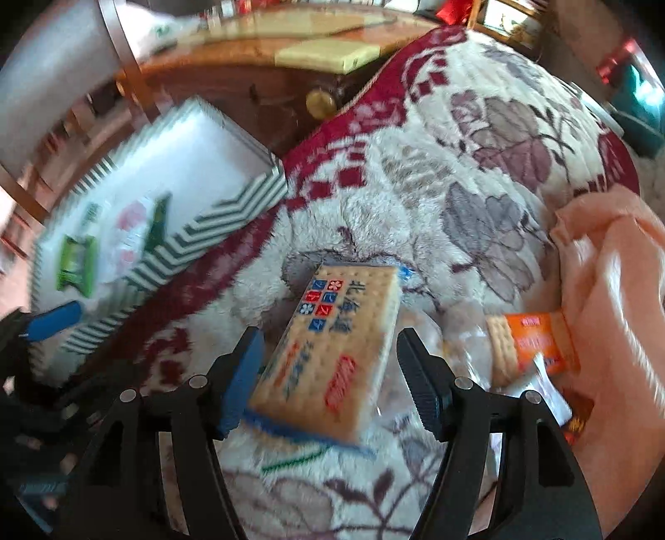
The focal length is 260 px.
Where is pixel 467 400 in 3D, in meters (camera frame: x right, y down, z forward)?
(0.042, 0.039, 0.063)

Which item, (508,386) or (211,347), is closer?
(508,386)

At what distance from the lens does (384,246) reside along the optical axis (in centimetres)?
20.3

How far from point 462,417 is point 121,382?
145 millimetres

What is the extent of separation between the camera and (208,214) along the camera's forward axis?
163 millimetres

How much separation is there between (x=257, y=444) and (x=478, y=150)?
40.6 centimetres

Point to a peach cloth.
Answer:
[615, 291]

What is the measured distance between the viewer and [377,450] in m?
0.14

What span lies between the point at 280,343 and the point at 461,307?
5.13 inches

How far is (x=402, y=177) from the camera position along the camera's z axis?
9.22 inches

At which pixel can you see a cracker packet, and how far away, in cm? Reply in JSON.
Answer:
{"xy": [333, 353], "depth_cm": 12.1}

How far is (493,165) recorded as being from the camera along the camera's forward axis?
10.56 inches

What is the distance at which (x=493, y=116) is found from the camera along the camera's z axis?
0.810 feet

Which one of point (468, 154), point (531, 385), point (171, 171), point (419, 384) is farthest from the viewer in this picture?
point (468, 154)

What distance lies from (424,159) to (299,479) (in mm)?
314

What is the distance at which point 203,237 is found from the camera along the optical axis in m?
0.17

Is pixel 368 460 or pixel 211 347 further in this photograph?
pixel 211 347

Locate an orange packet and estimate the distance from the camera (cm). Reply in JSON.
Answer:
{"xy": [536, 341], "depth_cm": 15.2}

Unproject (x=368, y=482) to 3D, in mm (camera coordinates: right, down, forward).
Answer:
(28, 147, 133)

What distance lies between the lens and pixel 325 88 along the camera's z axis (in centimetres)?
42.2
